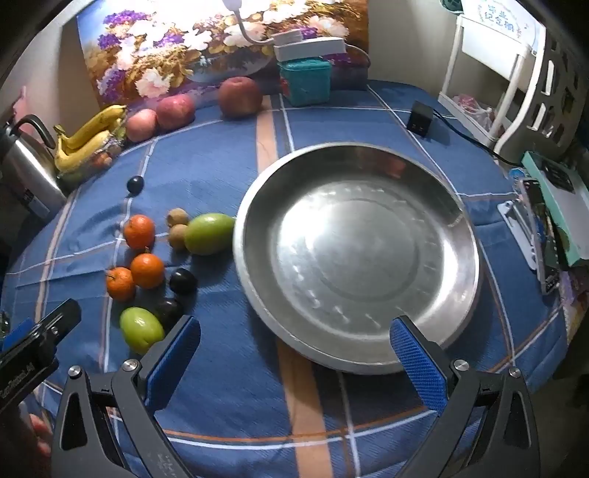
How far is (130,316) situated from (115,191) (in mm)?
248

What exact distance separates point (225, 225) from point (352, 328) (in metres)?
0.144

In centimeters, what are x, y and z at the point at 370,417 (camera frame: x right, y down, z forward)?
(6.2, 13.3, 13.9)

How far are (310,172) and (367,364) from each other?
19.8 centimetres

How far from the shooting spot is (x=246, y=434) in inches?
5.41

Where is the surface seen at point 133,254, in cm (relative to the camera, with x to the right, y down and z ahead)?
(-18.7, 0.2, 21.6)

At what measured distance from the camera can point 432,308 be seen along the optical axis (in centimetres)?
17.5

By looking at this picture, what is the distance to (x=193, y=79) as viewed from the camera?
315 mm

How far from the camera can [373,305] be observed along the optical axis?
0.185 m

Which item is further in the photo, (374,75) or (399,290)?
(374,75)

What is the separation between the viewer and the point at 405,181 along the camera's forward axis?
231 millimetres

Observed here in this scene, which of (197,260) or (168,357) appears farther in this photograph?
(197,260)

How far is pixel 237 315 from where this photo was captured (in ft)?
0.611

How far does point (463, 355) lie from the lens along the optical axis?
15.3 centimetres

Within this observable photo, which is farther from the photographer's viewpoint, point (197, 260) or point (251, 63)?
point (251, 63)

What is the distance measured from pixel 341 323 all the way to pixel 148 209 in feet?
0.881

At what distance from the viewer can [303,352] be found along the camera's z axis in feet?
0.463

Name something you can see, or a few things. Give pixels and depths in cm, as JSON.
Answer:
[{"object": "green fruit", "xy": [142, 329], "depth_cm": 15.0}]
